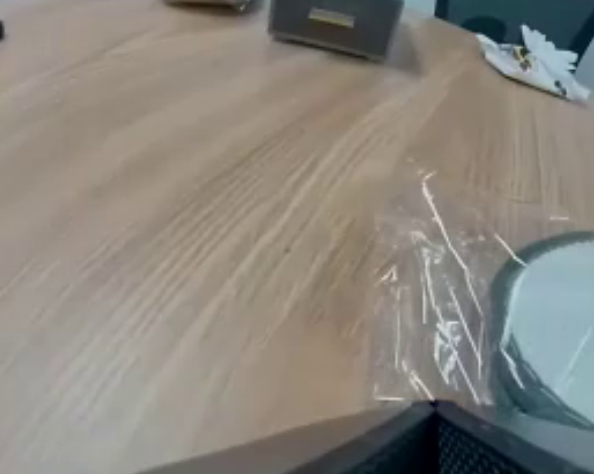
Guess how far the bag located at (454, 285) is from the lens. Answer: Depth: 142 mm.
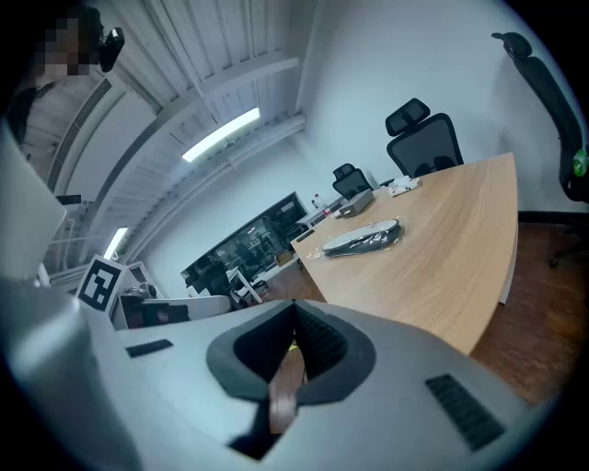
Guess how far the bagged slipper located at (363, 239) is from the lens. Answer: Depth: 376 mm.
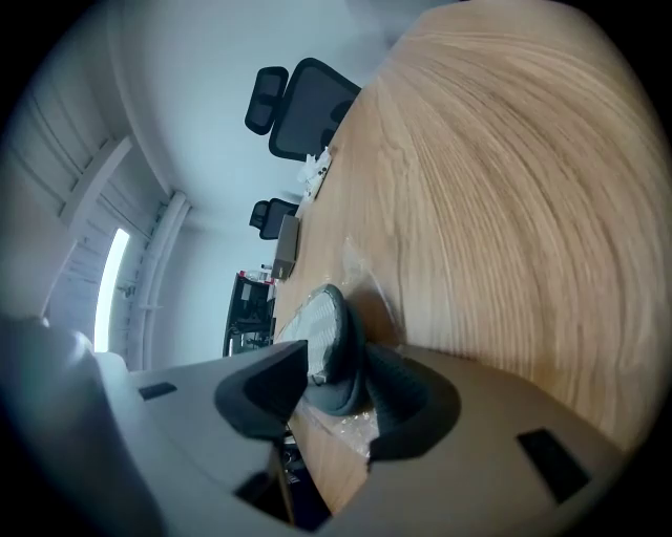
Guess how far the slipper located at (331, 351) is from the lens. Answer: Depth: 96 mm.
